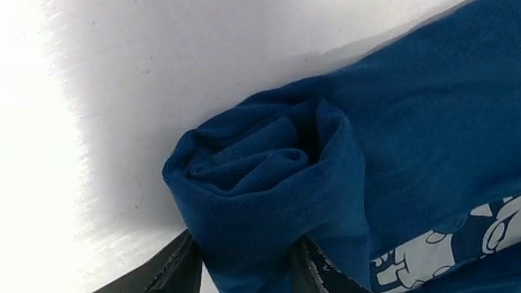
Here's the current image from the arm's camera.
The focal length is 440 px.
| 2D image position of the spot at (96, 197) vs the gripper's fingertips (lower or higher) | Higher. |
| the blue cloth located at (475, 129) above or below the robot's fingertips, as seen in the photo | Above. |
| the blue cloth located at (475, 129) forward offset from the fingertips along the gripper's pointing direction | 1.4 inches. |
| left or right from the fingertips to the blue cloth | Right. |
